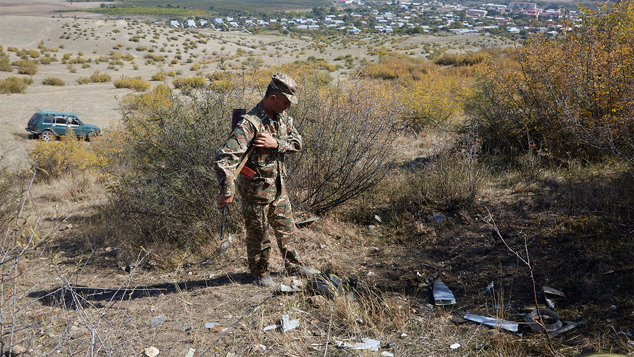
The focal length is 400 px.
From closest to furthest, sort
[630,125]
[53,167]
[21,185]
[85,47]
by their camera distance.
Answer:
[630,125] → [21,185] → [53,167] → [85,47]

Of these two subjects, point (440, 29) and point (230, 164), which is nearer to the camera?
point (230, 164)

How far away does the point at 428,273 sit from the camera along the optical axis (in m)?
3.71

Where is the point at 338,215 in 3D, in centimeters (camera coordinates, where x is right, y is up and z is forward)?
(27, -48, 507)

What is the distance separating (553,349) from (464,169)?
2835 millimetres

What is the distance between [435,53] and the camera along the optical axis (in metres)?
30.5

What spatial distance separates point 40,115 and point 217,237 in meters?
11.9

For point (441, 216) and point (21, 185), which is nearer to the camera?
point (441, 216)

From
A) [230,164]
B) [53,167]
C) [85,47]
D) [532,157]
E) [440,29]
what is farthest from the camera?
[440,29]

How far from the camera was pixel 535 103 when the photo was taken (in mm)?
6133

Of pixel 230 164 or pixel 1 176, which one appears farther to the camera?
pixel 1 176

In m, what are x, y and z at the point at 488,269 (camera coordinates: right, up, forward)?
(1.55, -0.83, 3.59)

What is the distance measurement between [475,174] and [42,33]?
48.5 m

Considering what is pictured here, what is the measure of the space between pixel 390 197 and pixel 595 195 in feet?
7.51

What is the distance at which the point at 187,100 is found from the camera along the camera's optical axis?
5.13 meters

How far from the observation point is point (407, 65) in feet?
74.7

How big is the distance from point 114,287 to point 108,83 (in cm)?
2415

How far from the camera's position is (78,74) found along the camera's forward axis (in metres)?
26.1

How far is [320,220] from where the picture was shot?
489 centimetres

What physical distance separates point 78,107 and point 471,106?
1628 cm

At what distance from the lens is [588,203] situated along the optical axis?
156 inches

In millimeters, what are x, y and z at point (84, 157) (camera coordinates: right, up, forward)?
(-5246, 477, 8930)

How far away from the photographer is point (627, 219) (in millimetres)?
3680
